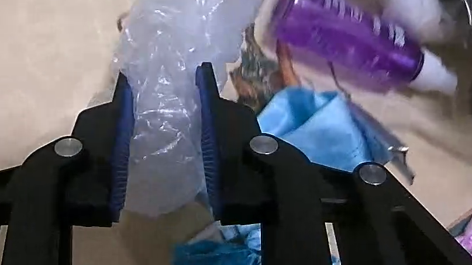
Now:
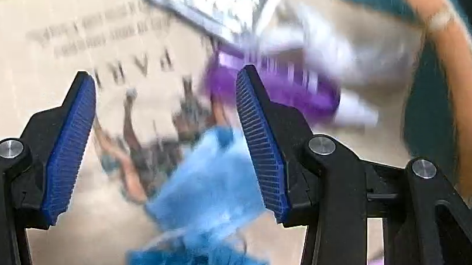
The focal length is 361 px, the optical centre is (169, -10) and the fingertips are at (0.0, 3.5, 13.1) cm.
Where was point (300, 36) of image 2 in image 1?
out of view
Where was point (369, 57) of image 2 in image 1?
[453, 13]
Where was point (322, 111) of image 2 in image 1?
[405, 71]
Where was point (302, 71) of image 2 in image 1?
[386, 22]
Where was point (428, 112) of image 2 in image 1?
out of view
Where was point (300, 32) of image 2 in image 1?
out of view
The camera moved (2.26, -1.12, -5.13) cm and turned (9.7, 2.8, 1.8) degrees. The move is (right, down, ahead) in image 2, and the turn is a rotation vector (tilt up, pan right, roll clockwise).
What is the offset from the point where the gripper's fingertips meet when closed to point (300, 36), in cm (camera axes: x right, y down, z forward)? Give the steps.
In image 1: out of view, so can't triangulate
Depth: about 23.1 cm
Right of the camera: about 8.9 cm
Down from the camera: about 3.1 cm
Offset = (right, down, depth) - fingertips = (8.9, 3.1, 23.1) - (0.0, 3.5, 13.1) = (8.9, -0.4, 10.0) cm
Between the fingers? no
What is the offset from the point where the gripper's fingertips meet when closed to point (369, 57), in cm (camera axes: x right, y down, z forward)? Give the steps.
In image 1: (453, 13)
Lens distortion: too large to triangulate
Depth: about 23.0 cm
Right of the camera: about 14.6 cm
Down from the camera: about 4.9 cm
Offset = (right, down, depth) - fingertips = (14.6, 4.9, 23.0) - (0.0, 3.5, 13.1) = (14.6, 1.4, 9.9) cm
Between the fingers? no
